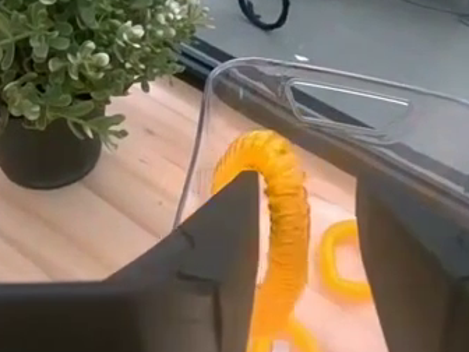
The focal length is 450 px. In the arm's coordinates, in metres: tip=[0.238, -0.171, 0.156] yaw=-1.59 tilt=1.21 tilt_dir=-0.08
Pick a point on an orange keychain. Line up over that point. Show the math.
Orange keychain: pixel (279, 207)
Where the gripper would land: (311, 190)
Gap right in the picture ≈ -0.008 m
Gap up in the picture ≈ -0.004 m
Picture right, in the arm's axes = (cos(yaw), sin(yaw)) = (cos(-1.59), sin(-1.59)) = (-0.019, -1.000)
Picture up, in the arm's axes = (-sin(yaw), cos(yaw)) = (1.000, -0.019)
Move = gap right · picture right + gap up · picture up = -0.008 · (-0.019, -1.000) + (-0.004) · (1.000, -0.019) = (-0.004, 0.008) m
New position = tip + move = (0.238, -0.171) + (-0.004, 0.008) = (0.234, -0.163) m
Distance to move = √((-0.004)² + 0.008²) = 0.009 m
Lined up before moving (within 0.02 m)? 0.009 < 0.02, so yes
